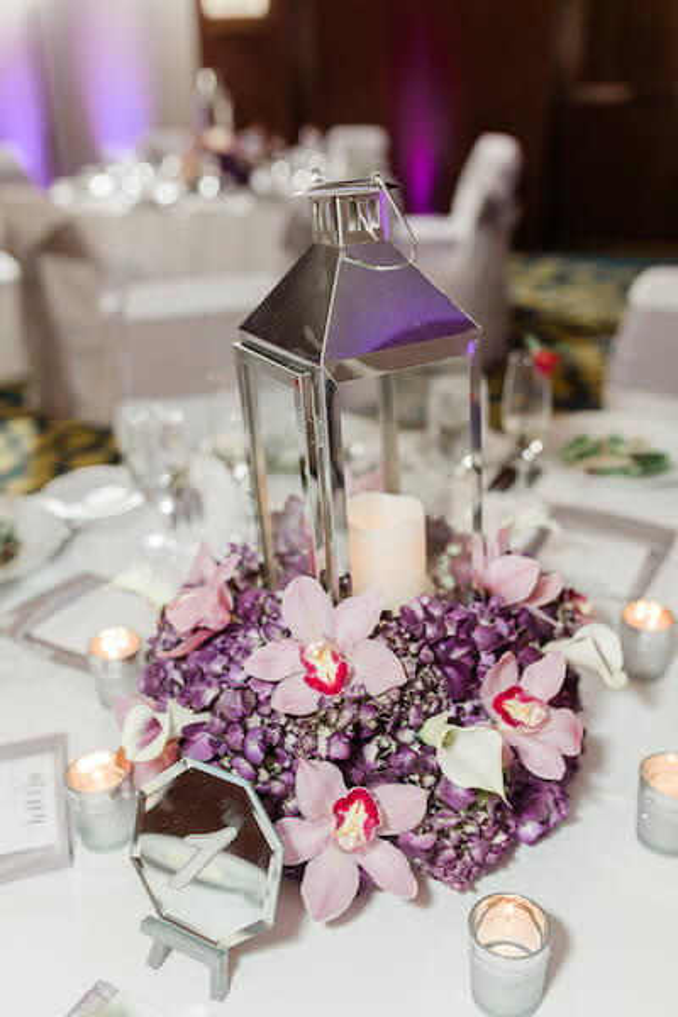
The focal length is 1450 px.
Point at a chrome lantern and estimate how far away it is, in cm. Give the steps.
Pixel: (355, 380)
Edges: (334, 597), (375, 173)
Span in the image = √((375 − 334)² + (597 − 173)²) = 426 px
Actual span ≈ 32.6 cm
Distance from the camera = focal length × actual span / span in the image = 1450 × 32.6 / 426 = 111.0 cm
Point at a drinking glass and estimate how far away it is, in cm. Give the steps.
Pixel: (156, 460)
Edges: (148, 404), (166, 550)
Span in the image = √((166 − 148)² + (550 − 404)²) = 147 px
Actual span ≈ 16.0 cm
Distance from the camera = focal length × actual span / span in the image = 1450 × 16.0 / 147 = 157.8 cm
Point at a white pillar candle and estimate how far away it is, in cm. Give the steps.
Pixel: (387, 546)
Edges: (378, 492), (397, 609)
Span in the image = √((397 − 378)² + (609 − 492)²) = 119 px
Actual span ≈ 9.6 cm
Distance from the camera = focal length × actual span / span in the image = 1450 × 9.6 / 119 = 117.0 cm
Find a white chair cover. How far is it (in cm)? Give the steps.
Pixel: (477, 238)
Edges: (483, 363), (485, 134)
Span in the image = √((485 − 483)² + (363 − 134)²) = 229 px
Actual span ≈ 60.8 cm
Distance from the camera = focal length × actual span / span in the image = 1450 × 60.8 / 229 = 385.0 cm
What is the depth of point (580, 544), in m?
1.551
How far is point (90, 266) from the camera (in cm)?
339.6
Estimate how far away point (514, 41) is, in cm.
553.0
